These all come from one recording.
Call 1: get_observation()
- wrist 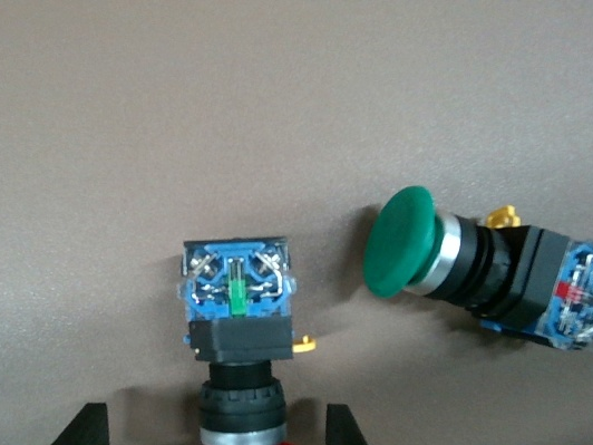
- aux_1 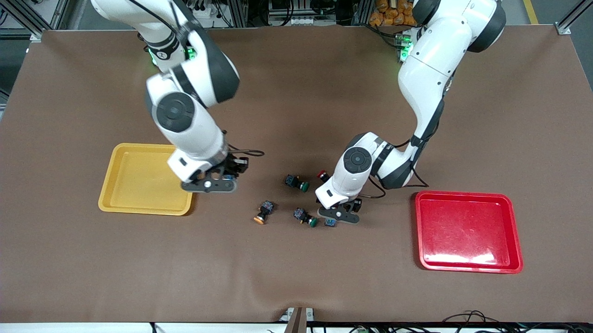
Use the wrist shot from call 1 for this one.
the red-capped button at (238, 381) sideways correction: Right by 9 millimeters
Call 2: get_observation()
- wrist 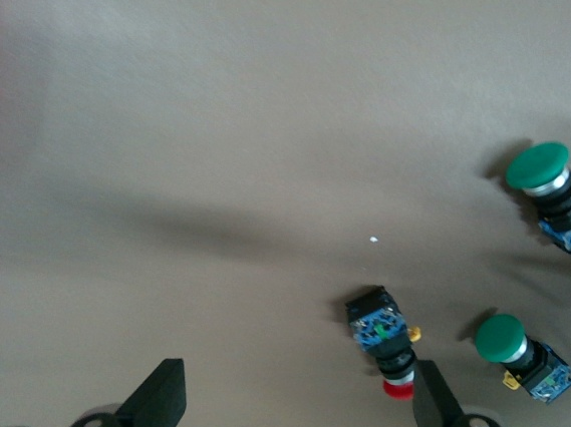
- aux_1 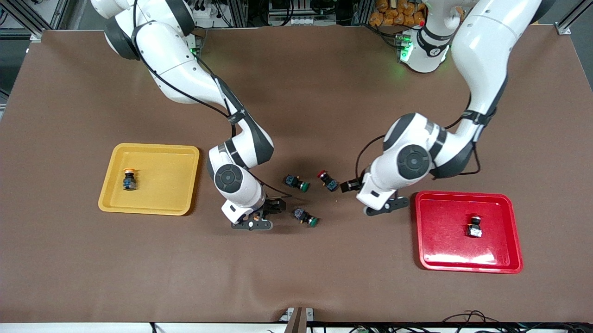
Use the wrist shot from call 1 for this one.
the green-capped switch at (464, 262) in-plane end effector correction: Right by 79 millimeters, up by 68 millimeters
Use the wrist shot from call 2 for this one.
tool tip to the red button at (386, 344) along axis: 107 millimeters
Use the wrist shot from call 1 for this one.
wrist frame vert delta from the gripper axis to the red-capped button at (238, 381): Up by 30 millimeters
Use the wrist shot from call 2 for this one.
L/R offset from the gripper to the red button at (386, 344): Right by 54 millimeters
